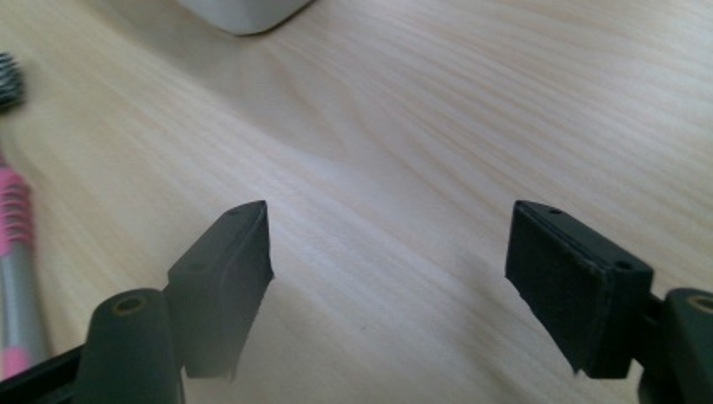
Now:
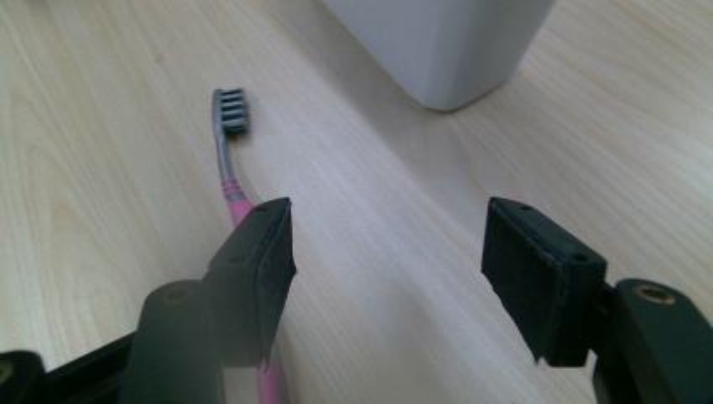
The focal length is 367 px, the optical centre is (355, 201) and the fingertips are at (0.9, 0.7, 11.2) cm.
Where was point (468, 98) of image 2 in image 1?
[282, 16]
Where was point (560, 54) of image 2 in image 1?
out of view
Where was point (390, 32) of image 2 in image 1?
out of view
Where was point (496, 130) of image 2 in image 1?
[319, 42]
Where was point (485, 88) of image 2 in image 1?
[299, 4]
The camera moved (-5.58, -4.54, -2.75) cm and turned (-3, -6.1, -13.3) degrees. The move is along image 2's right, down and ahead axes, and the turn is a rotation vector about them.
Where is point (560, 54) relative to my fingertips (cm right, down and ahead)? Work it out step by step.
Match in image 1: out of view, so can't triangulate
Estimated depth ≈ 21.3 cm
Right of the camera = (x - centre x) × depth / focal length = (560 - 355) × 21.3 / 367 = 11.9 cm
Down from the camera = (y - centre y) × depth / focal length = (54 - 201) × 21.3 / 367 = -8.5 cm
Offset = (right, down, depth) - fingertips = (11.9, -8.5, 21.3) - (0.9, 0.7, 11.2) = (11.0, -9.2, 10.1) cm
Between the fingers? no
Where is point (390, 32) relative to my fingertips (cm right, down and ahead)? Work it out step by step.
Match in image 1: out of view, so can't triangulate
Estimated depth ≈ 17.7 cm
Right of the camera = (x - centre x) × depth / focal length = (390 - 355) × 17.7 / 367 = 1.7 cm
Down from the camera = (y - centre y) × depth / focal length = (32 - 201) × 17.7 / 367 = -8.2 cm
Offset = (right, down, depth) - fingertips = (1.7, -8.2, 17.7) - (0.9, 0.7, 11.2) = (0.8, -8.9, 6.5) cm
Between the fingers? no
